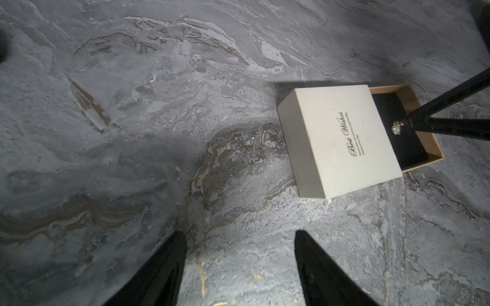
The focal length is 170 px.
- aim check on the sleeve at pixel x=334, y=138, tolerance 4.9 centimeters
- Nope
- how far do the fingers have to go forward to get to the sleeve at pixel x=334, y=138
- 7.6 centimeters
